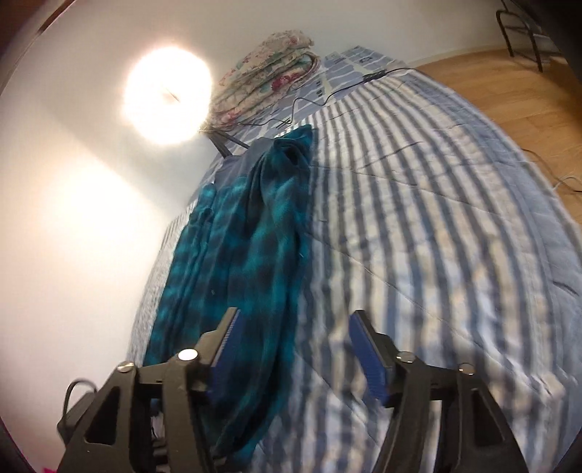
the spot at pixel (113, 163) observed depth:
65.5 centimeters
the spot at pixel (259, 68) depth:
81.0 centimeters
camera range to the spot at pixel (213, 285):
29.5 centimeters
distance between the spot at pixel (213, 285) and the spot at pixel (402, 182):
27.1 centimeters
